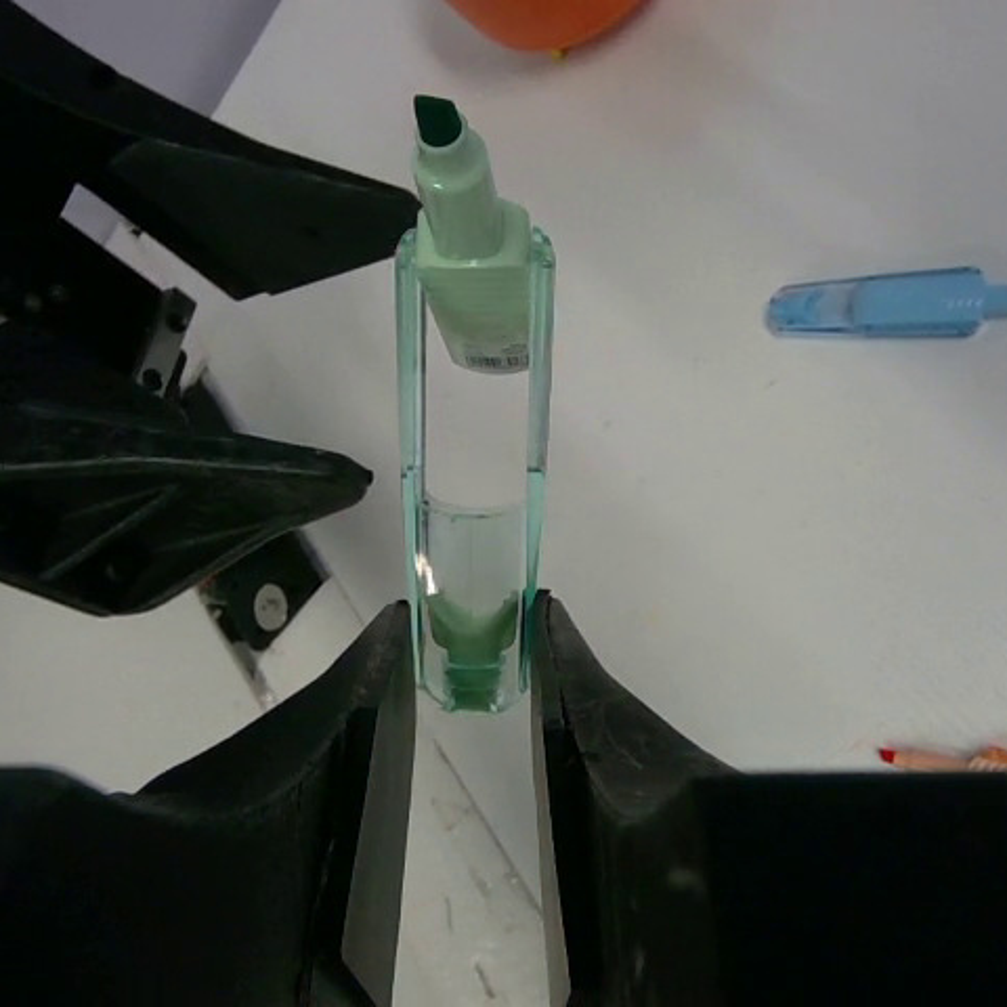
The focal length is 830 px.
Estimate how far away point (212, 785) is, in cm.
6.9
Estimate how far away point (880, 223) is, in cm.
34.9
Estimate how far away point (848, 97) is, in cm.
36.0
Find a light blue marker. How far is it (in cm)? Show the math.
Pixel: (936, 303)
Edges: (925, 271), (925, 336)
Size in pixels = 336 - 271 = 65 px
Actual size ≈ 2.6 cm
Depth = focal length * actual size / size in pixels = 830 * 2.6 / 65 = 33.2 cm
